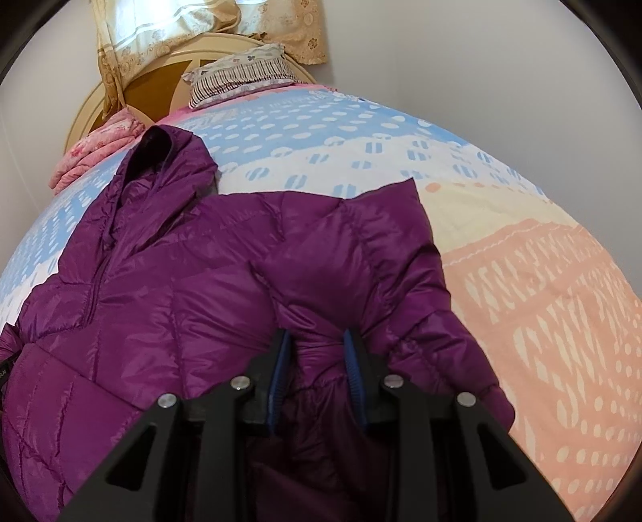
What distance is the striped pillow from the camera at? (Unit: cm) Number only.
90.5
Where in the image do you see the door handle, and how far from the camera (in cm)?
Not in this picture.
